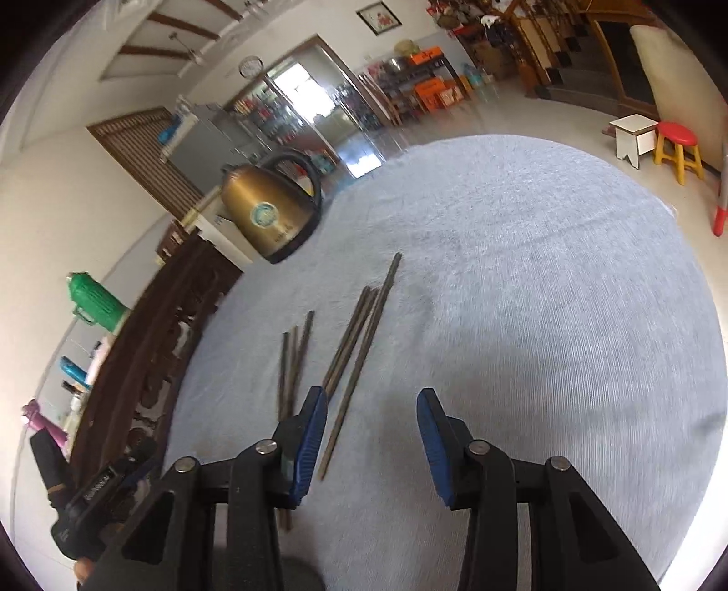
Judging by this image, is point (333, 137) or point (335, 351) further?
point (333, 137)

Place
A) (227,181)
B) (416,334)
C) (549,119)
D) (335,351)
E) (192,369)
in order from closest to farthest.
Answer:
1. (416,334)
2. (335,351)
3. (227,181)
4. (192,369)
5. (549,119)

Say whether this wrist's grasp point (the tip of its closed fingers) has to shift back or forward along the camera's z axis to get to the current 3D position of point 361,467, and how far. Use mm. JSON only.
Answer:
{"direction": "forward", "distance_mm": 59}

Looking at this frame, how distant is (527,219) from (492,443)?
208 mm

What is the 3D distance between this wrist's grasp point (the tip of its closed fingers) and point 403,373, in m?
0.093

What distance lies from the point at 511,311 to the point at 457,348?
51 mm

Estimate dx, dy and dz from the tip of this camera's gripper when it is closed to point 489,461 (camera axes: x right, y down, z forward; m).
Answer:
(0.031, 0.001, -0.066)

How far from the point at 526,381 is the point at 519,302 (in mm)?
65

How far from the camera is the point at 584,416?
11.9 cm

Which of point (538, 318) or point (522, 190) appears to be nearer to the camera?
point (538, 318)

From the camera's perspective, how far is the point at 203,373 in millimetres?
480

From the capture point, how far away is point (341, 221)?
481mm

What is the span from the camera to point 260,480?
0.195 ft

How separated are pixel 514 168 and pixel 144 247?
2.337 meters

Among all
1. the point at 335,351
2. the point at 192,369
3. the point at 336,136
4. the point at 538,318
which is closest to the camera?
the point at 538,318

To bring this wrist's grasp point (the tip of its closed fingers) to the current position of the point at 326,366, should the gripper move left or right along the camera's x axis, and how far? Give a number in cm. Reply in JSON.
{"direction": "left", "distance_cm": 4.4}

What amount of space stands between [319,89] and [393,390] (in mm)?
4928

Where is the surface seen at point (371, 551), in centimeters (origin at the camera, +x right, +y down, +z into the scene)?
(0.2, 15.5, 14.0)

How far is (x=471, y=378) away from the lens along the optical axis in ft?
0.595

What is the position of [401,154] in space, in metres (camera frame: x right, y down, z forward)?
(0.072, -0.369, 0.539)

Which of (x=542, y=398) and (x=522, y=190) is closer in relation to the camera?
(x=542, y=398)

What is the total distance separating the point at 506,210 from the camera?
25.4cm

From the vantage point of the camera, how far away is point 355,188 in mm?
559

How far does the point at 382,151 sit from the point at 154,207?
2524 millimetres

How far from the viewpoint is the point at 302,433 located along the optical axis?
0.083 m

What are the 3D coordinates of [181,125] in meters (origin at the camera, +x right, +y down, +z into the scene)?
(-1.893, -1.971, 1.806)

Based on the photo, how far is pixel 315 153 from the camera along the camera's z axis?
3.633 meters
